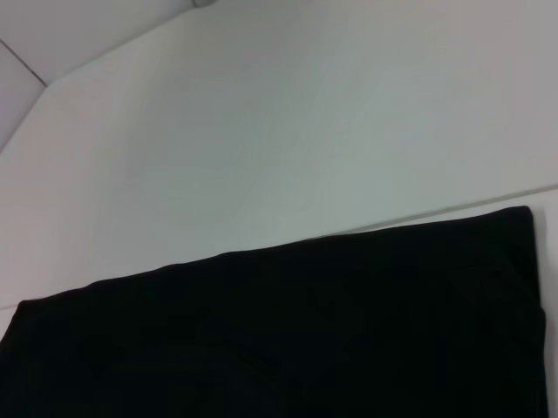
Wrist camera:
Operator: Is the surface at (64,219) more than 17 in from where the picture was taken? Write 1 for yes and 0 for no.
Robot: 1
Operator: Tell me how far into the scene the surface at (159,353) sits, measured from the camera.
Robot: Around 16.7 in.
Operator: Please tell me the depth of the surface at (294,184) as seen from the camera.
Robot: I'd estimate 18.7 in.
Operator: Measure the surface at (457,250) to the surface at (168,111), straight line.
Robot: It's about 19.7 in.
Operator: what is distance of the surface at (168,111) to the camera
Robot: The depth is 28.6 in.
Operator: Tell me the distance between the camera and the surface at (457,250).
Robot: Its depth is about 13.3 in.
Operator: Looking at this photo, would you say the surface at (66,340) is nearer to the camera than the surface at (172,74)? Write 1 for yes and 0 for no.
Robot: 1
